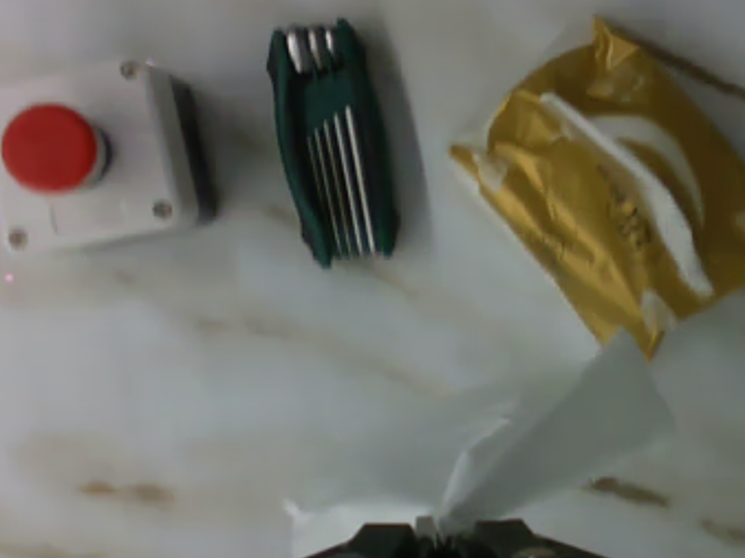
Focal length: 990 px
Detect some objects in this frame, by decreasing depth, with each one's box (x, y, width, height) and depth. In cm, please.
green hex key set: [267, 20, 132, 247]; 44.4 cm
red emergency stop button: [0, 104, 106, 90]; 36.6 cm

